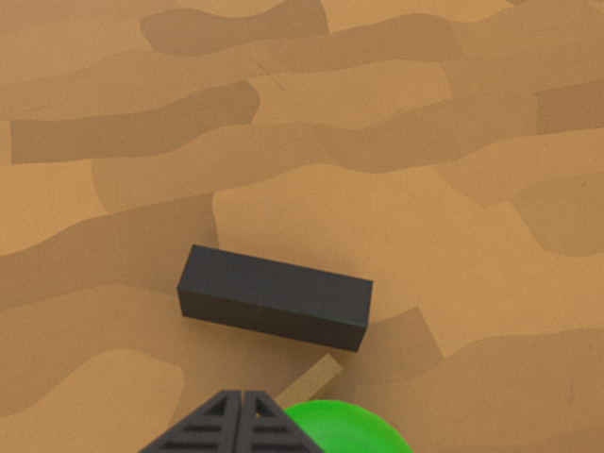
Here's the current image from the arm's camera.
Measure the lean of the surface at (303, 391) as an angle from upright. 90 degrees
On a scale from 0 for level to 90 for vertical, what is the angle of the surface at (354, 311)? 0 degrees
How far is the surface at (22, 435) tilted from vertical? 90 degrees
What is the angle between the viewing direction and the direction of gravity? 36 degrees
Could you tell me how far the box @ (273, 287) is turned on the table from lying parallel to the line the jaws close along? 10 degrees
